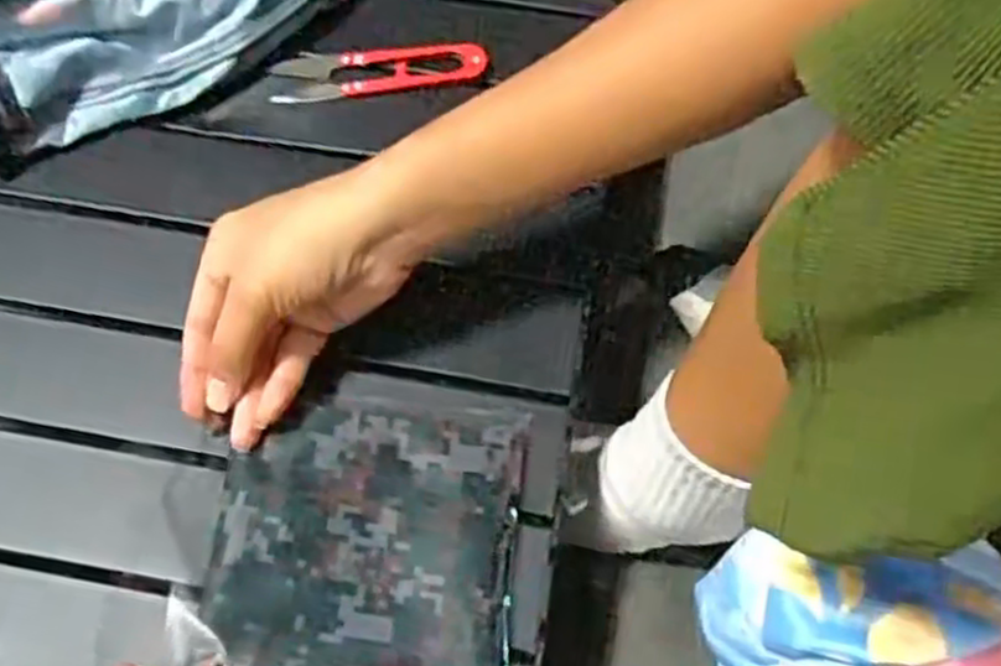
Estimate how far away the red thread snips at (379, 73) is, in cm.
51.4
